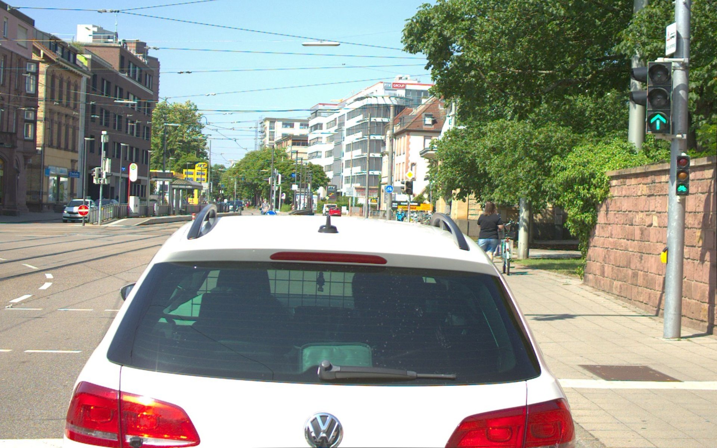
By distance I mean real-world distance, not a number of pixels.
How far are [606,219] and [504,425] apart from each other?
18.9 metres

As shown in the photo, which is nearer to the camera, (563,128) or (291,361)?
(291,361)

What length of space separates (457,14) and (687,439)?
18762 millimetres

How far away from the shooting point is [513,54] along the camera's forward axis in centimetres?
2541

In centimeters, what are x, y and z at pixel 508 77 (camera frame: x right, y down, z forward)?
(357, -329, 2986)

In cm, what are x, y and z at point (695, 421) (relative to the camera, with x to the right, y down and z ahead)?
(230, 136, 868)

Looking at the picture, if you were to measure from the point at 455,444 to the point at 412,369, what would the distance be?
273 mm

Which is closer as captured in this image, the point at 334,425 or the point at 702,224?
the point at 334,425

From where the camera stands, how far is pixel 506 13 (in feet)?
81.4

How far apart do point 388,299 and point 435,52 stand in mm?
24010

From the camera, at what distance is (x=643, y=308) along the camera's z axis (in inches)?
753

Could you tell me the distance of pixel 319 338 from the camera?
3.68 m

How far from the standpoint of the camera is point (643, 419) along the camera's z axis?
8.79 metres

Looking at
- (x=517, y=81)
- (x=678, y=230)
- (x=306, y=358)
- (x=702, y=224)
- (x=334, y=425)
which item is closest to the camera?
(x=334, y=425)

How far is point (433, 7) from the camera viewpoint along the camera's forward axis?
28.0 m

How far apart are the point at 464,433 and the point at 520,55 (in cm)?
2235

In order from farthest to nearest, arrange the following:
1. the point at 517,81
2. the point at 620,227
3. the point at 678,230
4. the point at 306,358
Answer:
the point at 517,81 > the point at 620,227 > the point at 678,230 > the point at 306,358

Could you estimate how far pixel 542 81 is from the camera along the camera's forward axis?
29315 mm

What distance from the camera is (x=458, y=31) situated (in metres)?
27.6

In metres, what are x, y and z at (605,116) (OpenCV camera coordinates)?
(7.84, -3.22, 40.29)

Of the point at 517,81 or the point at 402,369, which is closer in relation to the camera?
the point at 402,369

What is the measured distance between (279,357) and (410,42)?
26.3 meters

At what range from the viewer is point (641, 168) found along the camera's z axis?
21.6 meters
